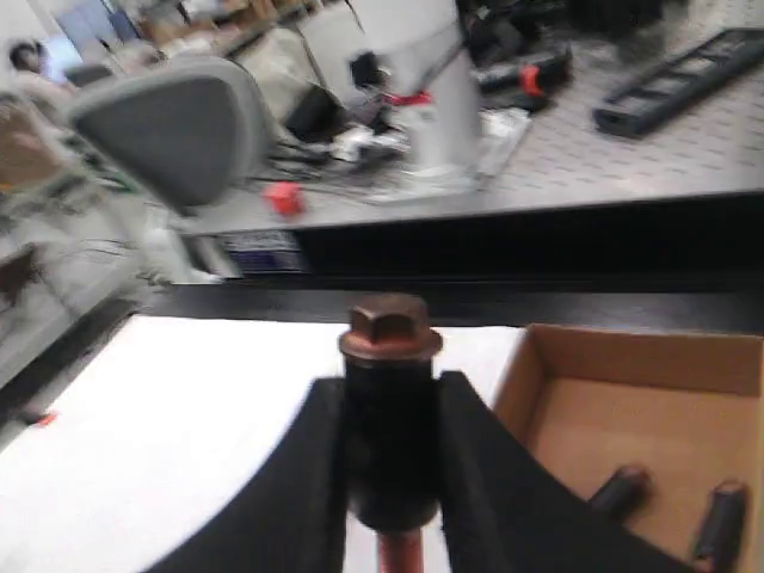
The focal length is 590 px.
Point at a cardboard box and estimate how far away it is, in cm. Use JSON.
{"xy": [598, 400], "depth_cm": 42.3}
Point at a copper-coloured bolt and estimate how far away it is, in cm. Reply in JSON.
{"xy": [390, 331], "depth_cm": 10.5}
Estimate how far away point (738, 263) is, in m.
0.48
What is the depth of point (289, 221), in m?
0.83
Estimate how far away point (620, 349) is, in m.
0.41
